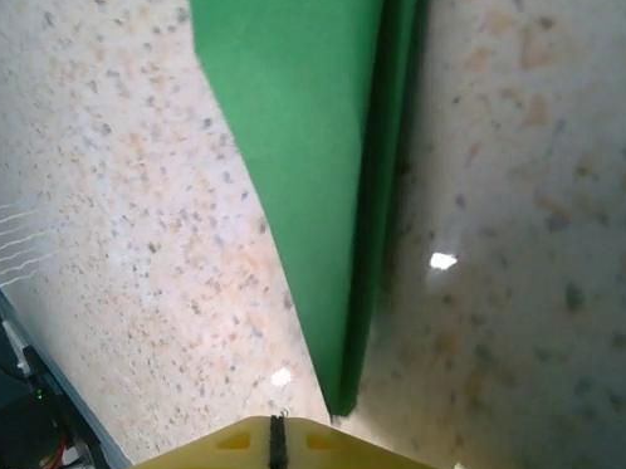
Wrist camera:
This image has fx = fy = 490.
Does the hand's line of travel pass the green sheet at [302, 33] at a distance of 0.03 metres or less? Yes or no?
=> No
